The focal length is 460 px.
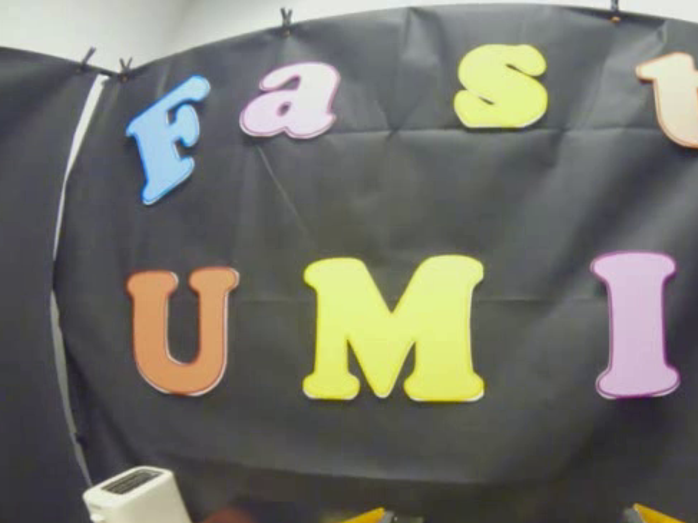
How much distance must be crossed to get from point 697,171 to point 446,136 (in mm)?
532

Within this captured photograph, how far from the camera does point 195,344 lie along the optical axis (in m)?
1.009

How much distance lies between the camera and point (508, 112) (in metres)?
0.890

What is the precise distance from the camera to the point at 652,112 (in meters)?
0.789

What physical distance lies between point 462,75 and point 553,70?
7.97 inches

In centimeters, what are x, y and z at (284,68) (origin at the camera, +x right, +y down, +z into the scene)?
(-20.8, -56.0, 107.4)

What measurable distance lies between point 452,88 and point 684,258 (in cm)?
64.0

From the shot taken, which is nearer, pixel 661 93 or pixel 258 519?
pixel 258 519

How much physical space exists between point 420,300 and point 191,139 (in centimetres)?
76.3

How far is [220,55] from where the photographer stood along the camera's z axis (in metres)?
1.154

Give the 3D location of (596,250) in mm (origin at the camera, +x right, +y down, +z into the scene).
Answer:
(462, -36, 786)

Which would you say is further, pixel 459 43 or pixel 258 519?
pixel 459 43

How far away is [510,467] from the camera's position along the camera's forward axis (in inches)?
29.32

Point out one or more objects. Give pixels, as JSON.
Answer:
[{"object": "white slot toaster", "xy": [136, 513]}]

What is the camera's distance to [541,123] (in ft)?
2.851

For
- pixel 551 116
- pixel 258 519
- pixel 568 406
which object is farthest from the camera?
pixel 551 116

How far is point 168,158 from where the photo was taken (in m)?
1.123

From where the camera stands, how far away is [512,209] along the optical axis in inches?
33.91
